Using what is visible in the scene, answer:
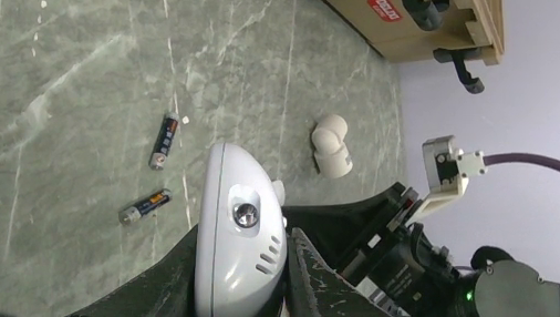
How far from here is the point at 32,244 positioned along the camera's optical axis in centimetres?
25.1

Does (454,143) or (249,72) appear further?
(249,72)

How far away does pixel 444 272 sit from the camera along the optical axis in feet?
1.269

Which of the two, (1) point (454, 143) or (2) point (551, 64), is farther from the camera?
(2) point (551, 64)

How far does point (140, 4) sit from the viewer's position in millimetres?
332

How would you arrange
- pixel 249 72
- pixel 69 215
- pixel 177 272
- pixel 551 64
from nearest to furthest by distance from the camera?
pixel 177 272 < pixel 69 215 < pixel 249 72 < pixel 551 64

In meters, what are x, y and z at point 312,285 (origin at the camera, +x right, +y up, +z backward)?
(0.007, -0.026, -0.096)

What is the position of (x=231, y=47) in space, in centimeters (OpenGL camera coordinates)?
(-4.2, 9.7, -42.3)

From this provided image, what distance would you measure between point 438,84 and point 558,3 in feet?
0.703

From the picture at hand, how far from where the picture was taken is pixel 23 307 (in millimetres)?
244

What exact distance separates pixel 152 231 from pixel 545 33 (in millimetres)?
725

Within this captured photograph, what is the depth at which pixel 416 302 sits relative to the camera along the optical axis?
0.389 meters

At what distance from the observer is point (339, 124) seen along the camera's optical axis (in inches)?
21.27

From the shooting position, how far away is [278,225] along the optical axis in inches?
4.52

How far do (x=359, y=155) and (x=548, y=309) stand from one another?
1.238ft

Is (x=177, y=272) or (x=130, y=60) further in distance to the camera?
(x=130, y=60)

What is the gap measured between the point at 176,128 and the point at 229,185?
25.3cm

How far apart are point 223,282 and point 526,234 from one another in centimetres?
82.7

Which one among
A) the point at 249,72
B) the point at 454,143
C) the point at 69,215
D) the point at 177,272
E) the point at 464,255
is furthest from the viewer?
the point at 464,255

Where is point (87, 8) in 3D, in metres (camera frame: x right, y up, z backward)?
(-0.118, 0.092, -0.294)

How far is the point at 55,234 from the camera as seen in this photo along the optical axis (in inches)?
10.36

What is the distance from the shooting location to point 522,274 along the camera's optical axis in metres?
0.326
